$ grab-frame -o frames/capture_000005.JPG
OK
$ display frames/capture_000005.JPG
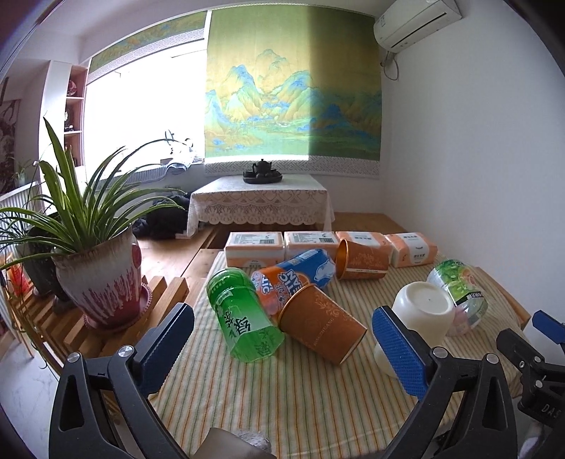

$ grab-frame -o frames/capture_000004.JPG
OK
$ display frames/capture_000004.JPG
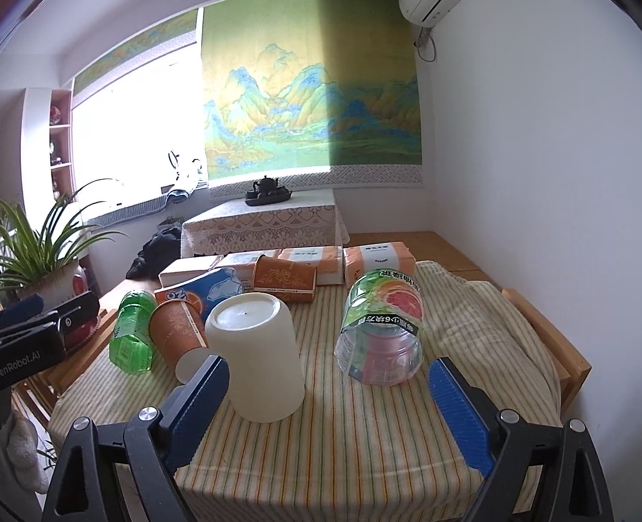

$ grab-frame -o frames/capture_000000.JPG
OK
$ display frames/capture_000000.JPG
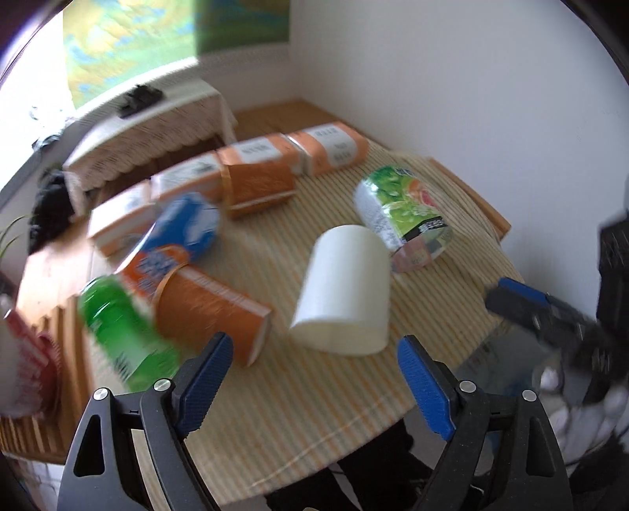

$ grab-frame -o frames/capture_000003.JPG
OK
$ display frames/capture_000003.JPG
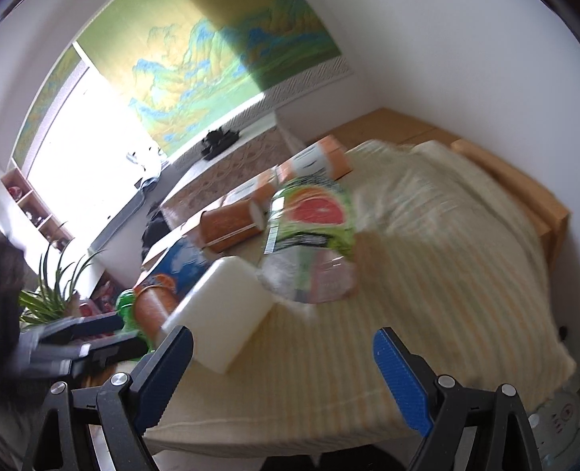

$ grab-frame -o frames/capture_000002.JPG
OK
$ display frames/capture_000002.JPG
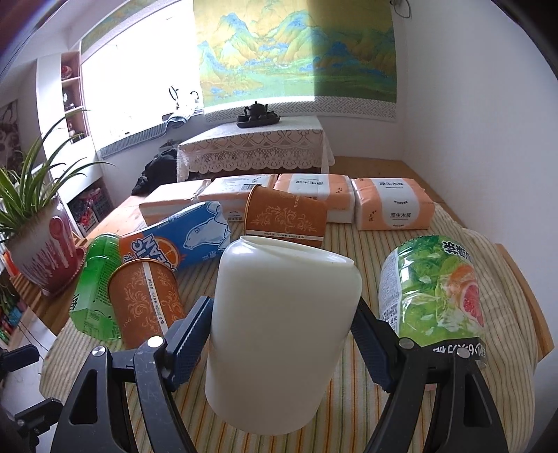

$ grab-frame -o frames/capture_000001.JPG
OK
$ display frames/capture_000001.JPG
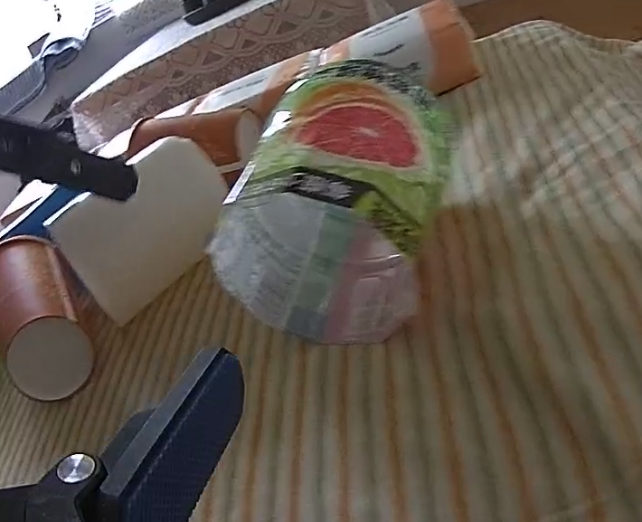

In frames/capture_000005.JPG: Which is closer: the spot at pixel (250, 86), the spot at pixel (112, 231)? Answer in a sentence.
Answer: Checking the spot at pixel (250, 86) against the spot at pixel (112, 231), the one with less depth is the spot at pixel (112, 231).
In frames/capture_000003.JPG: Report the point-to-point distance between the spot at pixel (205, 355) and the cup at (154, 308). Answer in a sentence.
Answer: The distance separating the spot at pixel (205, 355) and the cup at (154, 308) is roughly 11.6 cm.
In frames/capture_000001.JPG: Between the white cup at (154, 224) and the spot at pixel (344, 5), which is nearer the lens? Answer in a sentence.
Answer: Out of the spot at pixel (344, 5) and the white cup at (154, 224), closest to the camera is the white cup at (154, 224).
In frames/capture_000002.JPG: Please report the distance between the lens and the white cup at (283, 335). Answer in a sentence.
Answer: The distance from the camera to the white cup at (283, 335) is 7.7 cm.
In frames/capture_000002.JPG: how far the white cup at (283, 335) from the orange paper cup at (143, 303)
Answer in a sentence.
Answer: In the real scene, the white cup at (283, 335) and the orange paper cup at (143, 303) are separated by 11.5 cm, point to point.
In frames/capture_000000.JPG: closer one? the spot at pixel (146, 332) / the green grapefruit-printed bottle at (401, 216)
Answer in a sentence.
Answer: Between the spot at pixel (146, 332) and the green grapefruit-printed bottle at (401, 216), the one that comes first in depth is the spot at pixel (146, 332).
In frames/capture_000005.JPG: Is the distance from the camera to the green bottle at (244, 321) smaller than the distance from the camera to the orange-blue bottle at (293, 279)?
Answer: yes
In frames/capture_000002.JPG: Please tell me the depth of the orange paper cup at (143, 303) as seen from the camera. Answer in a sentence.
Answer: The orange paper cup at (143, 303) has a depth from the camera of 13.0 cm.
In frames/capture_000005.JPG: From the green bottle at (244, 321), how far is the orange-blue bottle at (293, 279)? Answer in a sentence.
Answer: As the crow flies, the green bottle at (244, 321) to the orange-blue bottle at (293, 279) is 10.3 cm.
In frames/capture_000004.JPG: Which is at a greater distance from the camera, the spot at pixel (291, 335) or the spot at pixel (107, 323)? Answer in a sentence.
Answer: Comparing the spot at pixel (291, 335) with the spot at pixel (107, 323), the object at greater depth is the spot at pixel (107, 323).
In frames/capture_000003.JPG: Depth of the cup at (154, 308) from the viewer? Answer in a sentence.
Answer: Along the camera's viewing axis, the cup at (154, 308) is 26.0 cm out.
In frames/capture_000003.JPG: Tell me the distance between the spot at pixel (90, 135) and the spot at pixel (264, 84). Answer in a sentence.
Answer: Going straight from the spot at pixel (90, 135) to the spot at pixel (264, 84) covers 179.6 cm.
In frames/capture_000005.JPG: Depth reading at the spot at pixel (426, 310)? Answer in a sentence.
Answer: Looking through the camera, the spot at pixel (426, 310) is about 16.7 cm away.
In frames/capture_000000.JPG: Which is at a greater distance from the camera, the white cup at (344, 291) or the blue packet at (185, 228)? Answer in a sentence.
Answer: Of the white cup at (344, 291) and the blue packet at (185, 228), the more remote from the camera is the blue packet.
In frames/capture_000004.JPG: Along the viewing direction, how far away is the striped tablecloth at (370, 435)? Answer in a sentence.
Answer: The estimated depth of the striped tablecloth at (370, 435) from the camera is 18.5 cm.
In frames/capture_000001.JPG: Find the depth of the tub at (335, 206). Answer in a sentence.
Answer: The camera's distance to the tub at (335, 206) comes out to 17.8 cm.
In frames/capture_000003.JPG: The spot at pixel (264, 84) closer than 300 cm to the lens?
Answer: yes
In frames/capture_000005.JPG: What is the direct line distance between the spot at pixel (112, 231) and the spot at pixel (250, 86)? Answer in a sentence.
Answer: The segment joining the spot at pixel (112, 231) and the spot at pixel (250, 86) has a length of 165.1 cm.
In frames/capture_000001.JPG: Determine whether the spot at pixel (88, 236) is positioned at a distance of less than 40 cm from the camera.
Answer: yes
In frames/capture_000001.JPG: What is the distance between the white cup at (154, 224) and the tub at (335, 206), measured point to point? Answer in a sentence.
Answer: Measured in 3D, the distance from the white cup at (154, 224) to the tub at (335, 206) is 15.0 cm.
